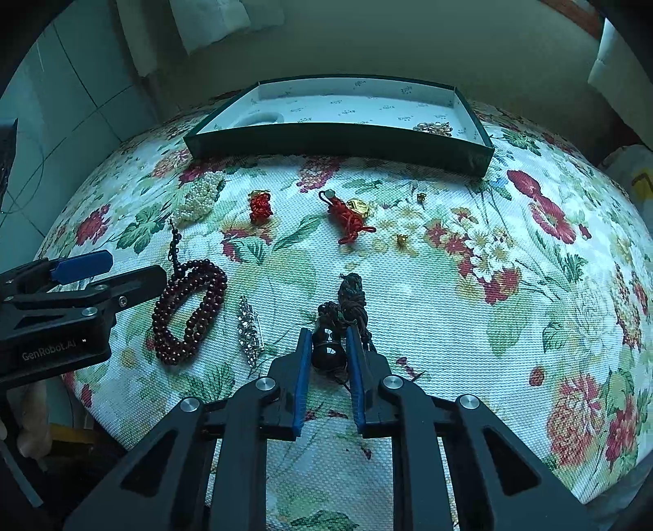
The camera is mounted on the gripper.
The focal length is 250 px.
camera to point (363, 456) distance pls
A) 0.031 meters
B) 0.172 meters
C) 0.097 meters
D) 0.055 meters
C
camera to point (173, 193) distance pls
A) 0.384 meters
B) 0.224 meters
B
camera to point (429, 275) distance pls
A) 0.266 meters
B) 0.081 meters
C) 0.147 meters
C
camera to point (391, 232) distance pls
A) 0.287 meters
B) 0.167 meters
B
camera to point (378, 213) distance pls
A) 0.330 meters
B) 0.177 meters
C) 0.095 meters
B
